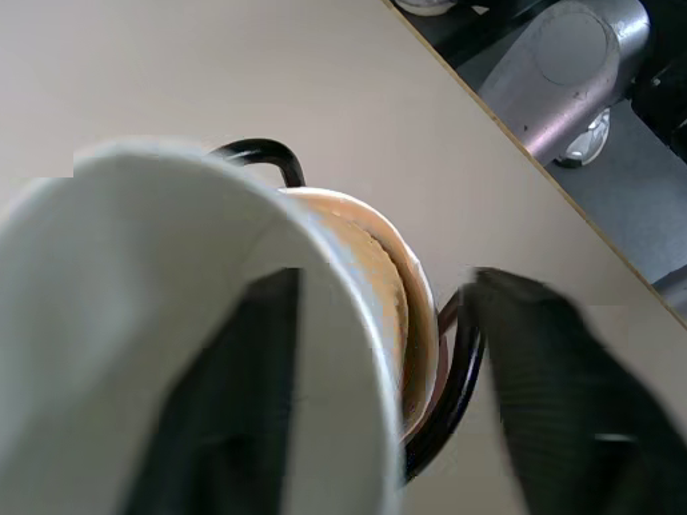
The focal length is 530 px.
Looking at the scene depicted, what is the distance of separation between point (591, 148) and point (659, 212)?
0.173 metres

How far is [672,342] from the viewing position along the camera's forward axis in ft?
0.825

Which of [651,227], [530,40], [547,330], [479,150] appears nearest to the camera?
[547,330]

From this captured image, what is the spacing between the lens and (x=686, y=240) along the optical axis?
953 millimetres

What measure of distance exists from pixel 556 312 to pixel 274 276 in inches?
1.74

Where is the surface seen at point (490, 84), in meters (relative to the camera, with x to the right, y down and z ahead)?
(0.115, -0.135, 0.410)

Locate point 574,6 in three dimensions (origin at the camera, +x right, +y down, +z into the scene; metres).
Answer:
(0.154, -0.168, 0.348)

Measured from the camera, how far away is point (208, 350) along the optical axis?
7.6cm

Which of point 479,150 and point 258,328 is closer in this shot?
point 258,328

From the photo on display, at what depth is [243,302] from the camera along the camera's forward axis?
0.082m

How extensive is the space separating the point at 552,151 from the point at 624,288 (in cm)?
16.8

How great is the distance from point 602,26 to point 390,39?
0.496 feet

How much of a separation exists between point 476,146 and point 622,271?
9.4cm

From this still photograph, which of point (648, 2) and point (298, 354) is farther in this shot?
point (648, 2)

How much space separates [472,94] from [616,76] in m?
0.129

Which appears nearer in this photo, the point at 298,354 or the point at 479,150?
the point at 298,354

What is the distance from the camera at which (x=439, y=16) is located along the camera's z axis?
1024 mm

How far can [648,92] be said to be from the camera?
0.327m

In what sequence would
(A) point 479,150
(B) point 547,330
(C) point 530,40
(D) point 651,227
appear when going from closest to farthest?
1. (B) point 547,330
2. (A) point 479,150
3. (C) point 530,40
4. (D) point 651,227

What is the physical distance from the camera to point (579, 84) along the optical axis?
0.352 metres

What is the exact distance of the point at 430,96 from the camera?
0.277 m

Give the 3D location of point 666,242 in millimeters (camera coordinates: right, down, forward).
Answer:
(581, -28, 955)

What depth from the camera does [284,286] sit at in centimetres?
8.4
